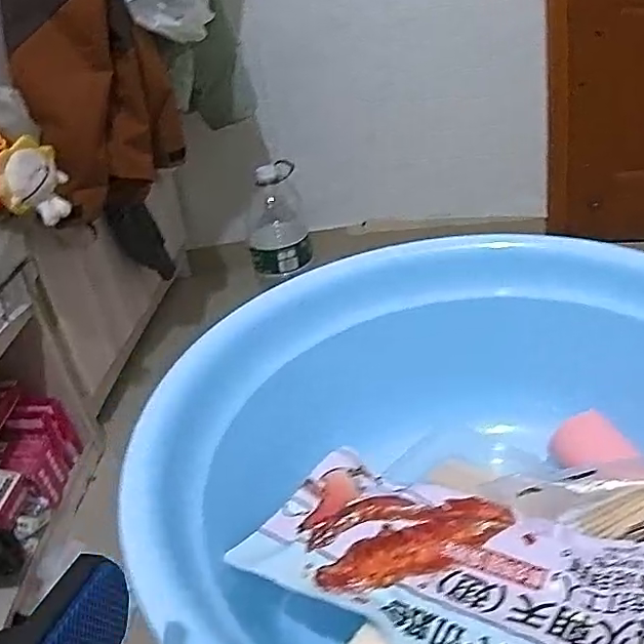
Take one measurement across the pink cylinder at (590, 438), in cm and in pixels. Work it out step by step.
Real size ≈ 3.4 cm
Edge pixels: (549, 444), (623, 434)
Size in pixels = √((623 - 549)² + (444 - 434)²) = 75 px
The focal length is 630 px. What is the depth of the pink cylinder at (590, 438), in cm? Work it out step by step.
Depth = focal length · real size / size in pixels = 630 · 3.4 / 75 = 28.6 cm
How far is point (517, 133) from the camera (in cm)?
149.4
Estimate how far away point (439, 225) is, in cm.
163.6
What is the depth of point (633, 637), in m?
0.155
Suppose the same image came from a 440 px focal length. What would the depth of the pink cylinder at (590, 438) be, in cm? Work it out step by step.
Depth = focal length · real size / size in pixels = 440 · 3.4 / 75 = 19.9 cm
